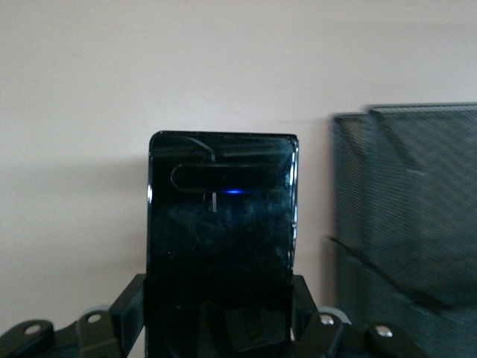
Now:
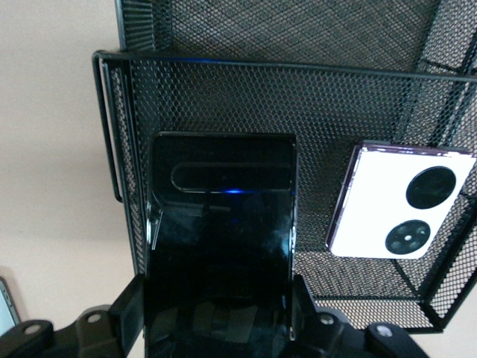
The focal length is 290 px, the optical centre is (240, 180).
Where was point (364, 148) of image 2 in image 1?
out of view
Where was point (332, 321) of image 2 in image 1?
on the gripper
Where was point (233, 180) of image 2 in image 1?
moved
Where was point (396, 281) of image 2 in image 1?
out of view
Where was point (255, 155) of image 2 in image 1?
moved
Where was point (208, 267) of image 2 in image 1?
moved
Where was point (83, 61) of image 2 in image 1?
hidden
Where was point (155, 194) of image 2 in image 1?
moved
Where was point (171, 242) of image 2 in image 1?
moved
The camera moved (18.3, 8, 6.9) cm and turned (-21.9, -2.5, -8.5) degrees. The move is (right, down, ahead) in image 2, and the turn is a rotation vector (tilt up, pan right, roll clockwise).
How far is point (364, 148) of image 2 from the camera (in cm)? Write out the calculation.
Match in image 1: out of view, so can't triangulate
Depth ≈ 16.8 cm
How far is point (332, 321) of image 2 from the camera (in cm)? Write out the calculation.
Match in image 1: it moves with the camera, so can't triangulate
Depth ≈ 10.8 cm
